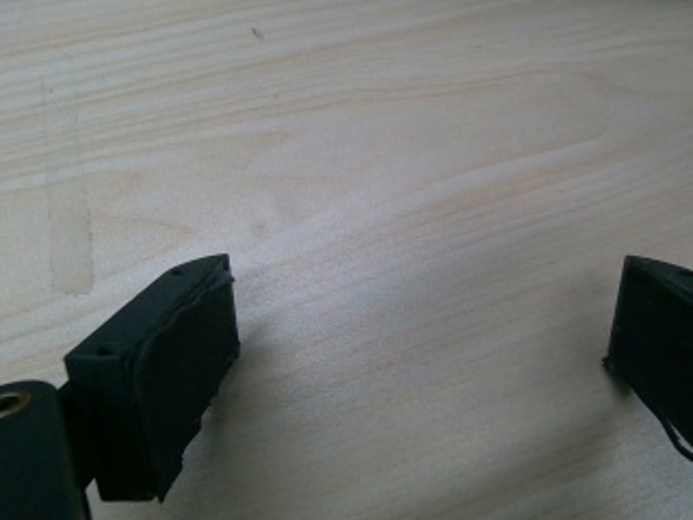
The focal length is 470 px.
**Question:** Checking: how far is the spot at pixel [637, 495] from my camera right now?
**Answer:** 0.094 meters.

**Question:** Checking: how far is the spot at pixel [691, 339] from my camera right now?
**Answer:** 0.070 meters.

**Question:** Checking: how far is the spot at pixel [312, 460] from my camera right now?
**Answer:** 0.102 meters.

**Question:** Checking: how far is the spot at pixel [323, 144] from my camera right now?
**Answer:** 0.139 meters.

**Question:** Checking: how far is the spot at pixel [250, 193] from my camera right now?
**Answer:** 0.133 meters.

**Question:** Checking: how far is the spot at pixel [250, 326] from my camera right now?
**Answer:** 0.117 meters.

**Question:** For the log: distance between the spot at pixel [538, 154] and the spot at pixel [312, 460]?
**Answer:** 0.101 meters.

